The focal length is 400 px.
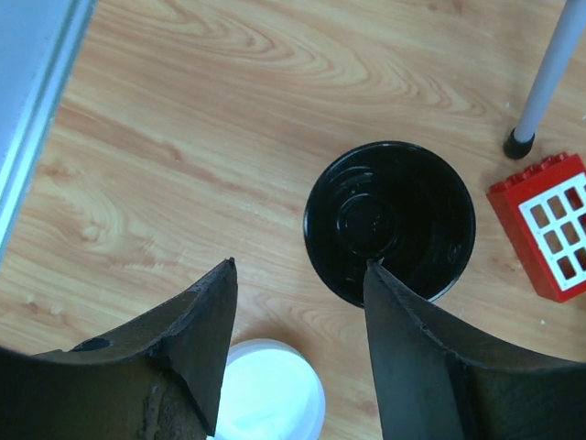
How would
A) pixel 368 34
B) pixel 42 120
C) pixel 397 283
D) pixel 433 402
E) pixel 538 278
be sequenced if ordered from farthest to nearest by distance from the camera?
pixel 42 120
pixel 368 34
pixel 538 278
pixel 397 283
pixel 433 402

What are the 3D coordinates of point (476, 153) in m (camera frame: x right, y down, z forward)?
(0.153, -0.055, 0.325)

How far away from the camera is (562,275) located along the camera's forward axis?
0.945 ft

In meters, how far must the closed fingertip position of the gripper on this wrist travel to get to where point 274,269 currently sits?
0.189

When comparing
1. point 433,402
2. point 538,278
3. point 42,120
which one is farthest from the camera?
point 42,120

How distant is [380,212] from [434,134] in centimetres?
9.1

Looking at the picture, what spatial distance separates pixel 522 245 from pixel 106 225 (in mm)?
344

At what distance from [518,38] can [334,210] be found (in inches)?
8.66

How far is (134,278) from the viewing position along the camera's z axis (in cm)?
34.4

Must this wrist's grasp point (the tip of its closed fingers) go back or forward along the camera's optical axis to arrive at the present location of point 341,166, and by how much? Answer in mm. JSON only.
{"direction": "forward", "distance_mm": 63}

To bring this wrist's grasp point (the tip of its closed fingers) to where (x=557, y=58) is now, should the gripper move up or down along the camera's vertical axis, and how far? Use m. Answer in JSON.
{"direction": "up", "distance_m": 0.112}

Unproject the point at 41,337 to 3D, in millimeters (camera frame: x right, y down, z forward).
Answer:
(-220, 103, 349)

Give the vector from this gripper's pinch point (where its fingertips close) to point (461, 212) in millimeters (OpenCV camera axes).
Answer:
(90, -23, 64)

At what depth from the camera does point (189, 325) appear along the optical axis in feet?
0.285

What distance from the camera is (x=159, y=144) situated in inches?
13.49

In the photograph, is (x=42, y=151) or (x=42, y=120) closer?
(x=42, y=151)

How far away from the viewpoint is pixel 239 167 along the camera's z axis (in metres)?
0.338

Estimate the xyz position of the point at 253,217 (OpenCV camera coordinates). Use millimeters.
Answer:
(-33, -2, 337)

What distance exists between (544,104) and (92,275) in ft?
1.225

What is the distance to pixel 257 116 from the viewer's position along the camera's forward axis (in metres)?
0.337

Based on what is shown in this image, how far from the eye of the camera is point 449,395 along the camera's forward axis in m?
0.063

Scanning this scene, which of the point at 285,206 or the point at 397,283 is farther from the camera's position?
the point at 285,206

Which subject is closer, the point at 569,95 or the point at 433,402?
the point at 433,402

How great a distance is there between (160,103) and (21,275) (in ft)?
0.637

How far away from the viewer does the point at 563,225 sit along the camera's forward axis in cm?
28.9

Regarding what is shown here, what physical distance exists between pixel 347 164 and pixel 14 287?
319mm

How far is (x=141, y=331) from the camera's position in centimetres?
8.4
